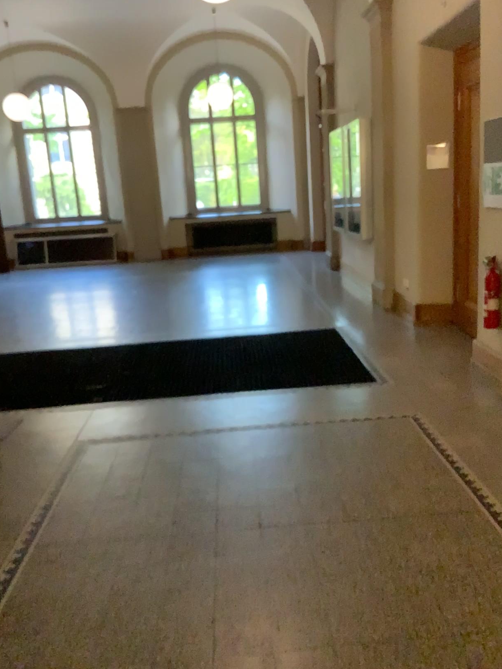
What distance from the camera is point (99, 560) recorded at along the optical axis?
279 cm

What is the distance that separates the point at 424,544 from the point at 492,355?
2.15 metres

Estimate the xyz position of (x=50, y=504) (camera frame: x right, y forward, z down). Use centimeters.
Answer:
(-100, 332, 85)

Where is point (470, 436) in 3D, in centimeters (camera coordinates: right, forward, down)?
(126, 380, 58)

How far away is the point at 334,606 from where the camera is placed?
7.81 feet

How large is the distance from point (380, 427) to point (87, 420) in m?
1.94

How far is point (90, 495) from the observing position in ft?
11.2

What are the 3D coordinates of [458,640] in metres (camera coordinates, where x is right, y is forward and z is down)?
(0.68, 2.16, 1.00)

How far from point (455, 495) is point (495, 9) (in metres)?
2.81

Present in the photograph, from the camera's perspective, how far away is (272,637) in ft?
7.35

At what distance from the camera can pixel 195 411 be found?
14.9 ft

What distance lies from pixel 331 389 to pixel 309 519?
1846 mm

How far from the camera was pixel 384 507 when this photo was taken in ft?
10.1

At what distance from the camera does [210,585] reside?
8.41ft

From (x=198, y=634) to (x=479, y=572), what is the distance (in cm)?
109

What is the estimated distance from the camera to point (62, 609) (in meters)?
2.47

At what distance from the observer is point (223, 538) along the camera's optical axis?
289 cm
